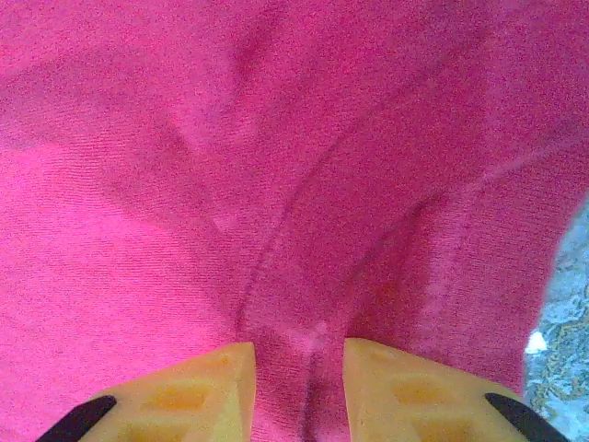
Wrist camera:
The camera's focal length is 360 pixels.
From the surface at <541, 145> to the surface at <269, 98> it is 5 cm.
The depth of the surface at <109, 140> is 9 cm.
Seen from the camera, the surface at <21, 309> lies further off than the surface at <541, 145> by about 5 cm.
